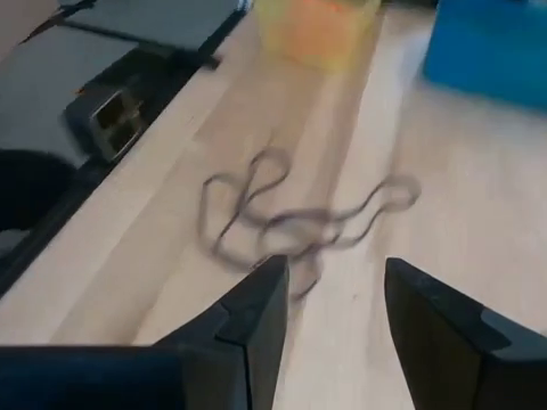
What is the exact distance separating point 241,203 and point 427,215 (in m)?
0.15

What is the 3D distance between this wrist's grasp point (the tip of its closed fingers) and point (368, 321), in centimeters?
14.8

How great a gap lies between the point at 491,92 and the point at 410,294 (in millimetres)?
405

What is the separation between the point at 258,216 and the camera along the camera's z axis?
29.0cm

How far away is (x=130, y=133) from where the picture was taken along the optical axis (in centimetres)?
32.4

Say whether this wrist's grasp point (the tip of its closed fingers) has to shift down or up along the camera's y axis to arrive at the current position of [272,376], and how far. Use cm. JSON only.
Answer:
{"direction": "down", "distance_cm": 2.0}

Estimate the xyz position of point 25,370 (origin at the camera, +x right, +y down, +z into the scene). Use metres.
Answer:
(-0.023, 0.016, 0.036)

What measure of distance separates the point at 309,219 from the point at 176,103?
0.19m

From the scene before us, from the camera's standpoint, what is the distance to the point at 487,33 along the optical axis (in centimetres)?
35.1

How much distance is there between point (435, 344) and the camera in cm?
7.1

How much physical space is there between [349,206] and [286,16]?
0.24 m

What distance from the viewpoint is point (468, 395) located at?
59 mm

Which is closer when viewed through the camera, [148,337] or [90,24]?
[148,337]

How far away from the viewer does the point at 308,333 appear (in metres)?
0.23

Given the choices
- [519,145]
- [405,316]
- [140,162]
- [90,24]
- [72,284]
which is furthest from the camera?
[90,24]

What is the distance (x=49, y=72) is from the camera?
1.79 meters

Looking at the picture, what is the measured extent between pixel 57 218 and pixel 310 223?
0.616ft

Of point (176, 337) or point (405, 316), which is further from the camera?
point (405, 316)

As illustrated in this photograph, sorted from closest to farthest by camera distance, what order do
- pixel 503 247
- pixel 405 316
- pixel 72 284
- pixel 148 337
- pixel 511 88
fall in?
pixel 405 316 < pixel 148 337 < pixel 72 284 < pixel 503 247 < pixel 511 88

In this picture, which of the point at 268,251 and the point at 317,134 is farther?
the point at 317,134

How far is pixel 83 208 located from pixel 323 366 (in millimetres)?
210

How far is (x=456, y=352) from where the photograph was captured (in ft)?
0.21

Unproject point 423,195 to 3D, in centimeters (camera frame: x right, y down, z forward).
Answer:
(13.0, -0.8, 30.8)

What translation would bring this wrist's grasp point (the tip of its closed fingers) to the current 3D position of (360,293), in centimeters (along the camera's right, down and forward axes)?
(4.0, 4.2, 14.2)

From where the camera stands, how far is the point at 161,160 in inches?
12.91

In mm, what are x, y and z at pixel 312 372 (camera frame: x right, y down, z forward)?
(24, 100, 217)

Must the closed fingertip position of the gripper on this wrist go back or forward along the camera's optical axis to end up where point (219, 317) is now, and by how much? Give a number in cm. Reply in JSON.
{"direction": "back", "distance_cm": 3.9}
